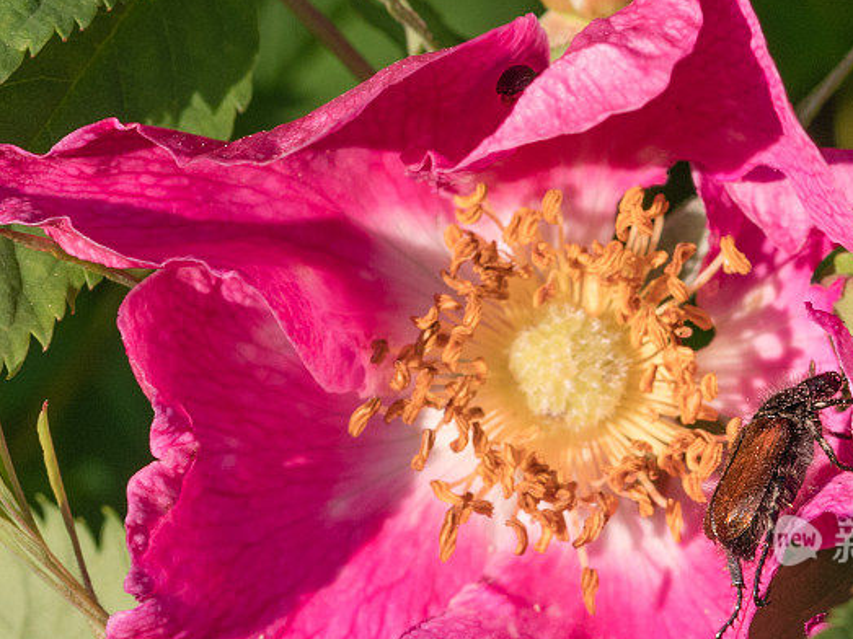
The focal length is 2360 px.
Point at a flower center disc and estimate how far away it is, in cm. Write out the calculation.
Pixel: (556, 378)
Opposite edges: (540, 551), (560, 193)
Size in the image = √((560 - 540)² + (551 - 193)²) = 359 px
Actual size ≈ 1.7 cm
Distance = focal length · actual size / size in the image = 2360 · 1.7 / 359 = 11.2 cm
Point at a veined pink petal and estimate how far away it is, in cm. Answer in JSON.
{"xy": [258, 572], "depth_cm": 10.8}
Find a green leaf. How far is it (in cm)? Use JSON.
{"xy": [35, 110], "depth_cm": 11.2}
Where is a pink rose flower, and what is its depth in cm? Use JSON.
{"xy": [472, 427], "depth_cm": 11.3}
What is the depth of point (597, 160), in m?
0.110
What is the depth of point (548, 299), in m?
0.114
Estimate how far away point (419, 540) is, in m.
0.113
